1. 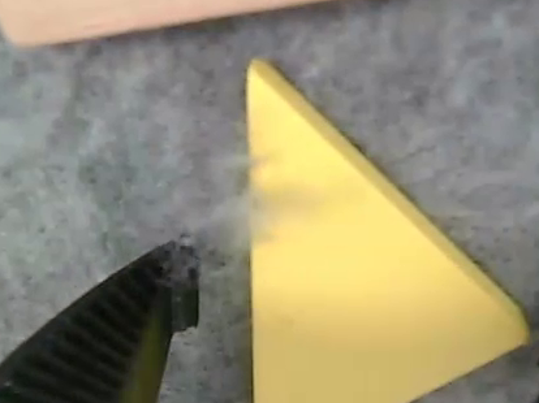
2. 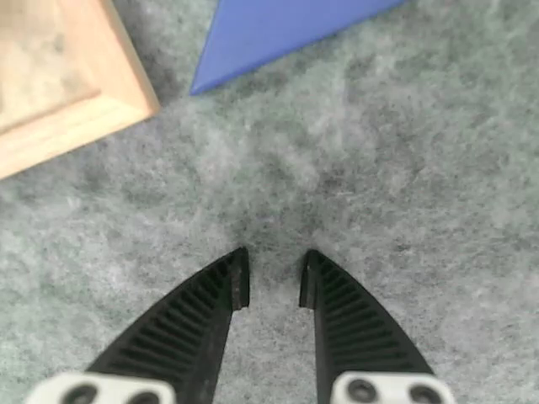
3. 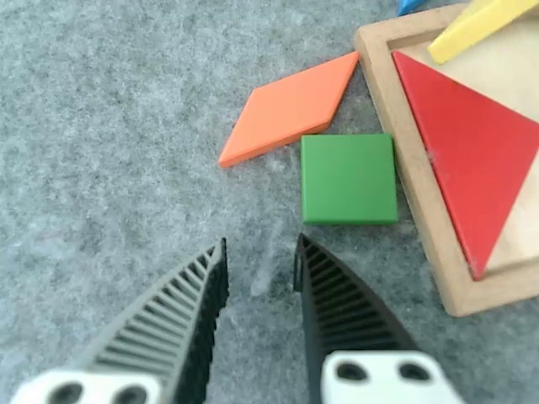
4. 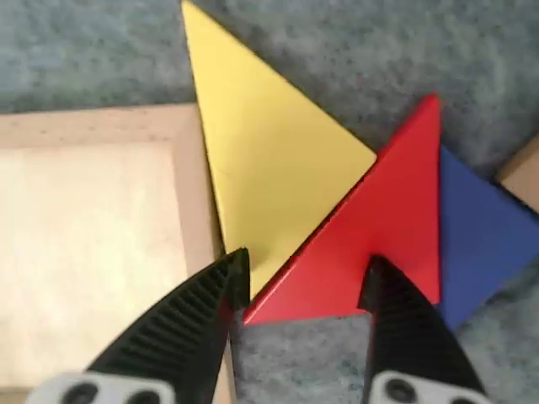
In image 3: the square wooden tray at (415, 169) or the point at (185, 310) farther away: The square wooden tray at (415, 169).
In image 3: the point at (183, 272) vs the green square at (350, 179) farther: The green square at (350, 179).
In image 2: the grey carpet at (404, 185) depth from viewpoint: 0.114 m.
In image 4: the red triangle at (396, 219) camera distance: 0.118 m.
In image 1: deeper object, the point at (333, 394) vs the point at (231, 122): The point at (333, 394).
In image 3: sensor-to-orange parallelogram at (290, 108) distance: 0.156 m.
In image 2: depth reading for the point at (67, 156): 0.110 m.
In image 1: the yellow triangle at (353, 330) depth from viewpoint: 0.117 m.
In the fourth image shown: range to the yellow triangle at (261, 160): 0.114 m.
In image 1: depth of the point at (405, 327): 0.115 m.
